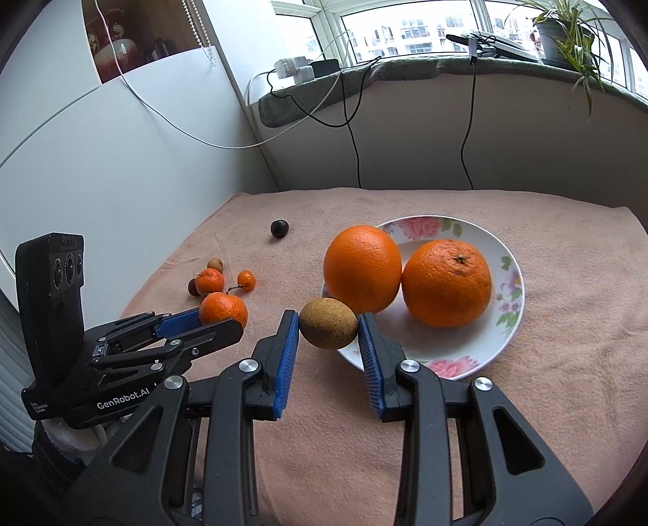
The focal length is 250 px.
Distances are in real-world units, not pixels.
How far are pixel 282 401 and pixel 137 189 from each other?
465 millimetres

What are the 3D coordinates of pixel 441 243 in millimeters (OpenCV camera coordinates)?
(90, -9, 179)

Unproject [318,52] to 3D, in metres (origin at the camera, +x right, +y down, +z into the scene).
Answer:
(-0.035, -0.945, 0.878)

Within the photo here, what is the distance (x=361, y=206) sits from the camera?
0.360 metres

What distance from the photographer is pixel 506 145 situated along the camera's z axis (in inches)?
13.06

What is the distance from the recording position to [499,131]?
1.060ft

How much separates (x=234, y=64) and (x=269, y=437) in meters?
0.721

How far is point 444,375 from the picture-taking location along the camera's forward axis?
0.136 meters

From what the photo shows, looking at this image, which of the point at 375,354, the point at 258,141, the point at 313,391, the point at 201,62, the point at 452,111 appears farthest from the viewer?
the point at 258,141

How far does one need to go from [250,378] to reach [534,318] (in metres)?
0.223

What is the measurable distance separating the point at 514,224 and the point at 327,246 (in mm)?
242

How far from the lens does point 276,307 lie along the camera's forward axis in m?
0.266

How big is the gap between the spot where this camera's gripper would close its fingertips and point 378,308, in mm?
68

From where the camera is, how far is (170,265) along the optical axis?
0.416 m

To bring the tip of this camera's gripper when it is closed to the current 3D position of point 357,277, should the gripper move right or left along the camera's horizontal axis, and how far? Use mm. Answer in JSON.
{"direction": "right", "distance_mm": 22}

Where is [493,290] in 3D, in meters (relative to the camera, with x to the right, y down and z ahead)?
(0.143, 0.029, 0.176)

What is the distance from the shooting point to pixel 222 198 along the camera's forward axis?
1.752 feet

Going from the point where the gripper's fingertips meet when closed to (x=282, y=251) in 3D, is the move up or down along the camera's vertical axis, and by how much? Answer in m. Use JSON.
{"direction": "up", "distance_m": 0.043}

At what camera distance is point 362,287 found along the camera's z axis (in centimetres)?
17.7

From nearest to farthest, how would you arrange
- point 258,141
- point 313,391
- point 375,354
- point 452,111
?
point 375,354 → point 313,391 → point 452,111 → point 258,141

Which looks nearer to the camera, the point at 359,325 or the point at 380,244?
the point at 359,325

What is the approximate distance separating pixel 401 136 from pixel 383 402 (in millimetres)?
468

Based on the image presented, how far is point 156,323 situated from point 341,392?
158mm

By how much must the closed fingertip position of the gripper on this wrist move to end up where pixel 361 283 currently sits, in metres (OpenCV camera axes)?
(0.024, -0.017, 0.047)

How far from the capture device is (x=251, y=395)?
6.7 cm

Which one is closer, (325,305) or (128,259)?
(325,305)

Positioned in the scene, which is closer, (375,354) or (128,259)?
(375,354)
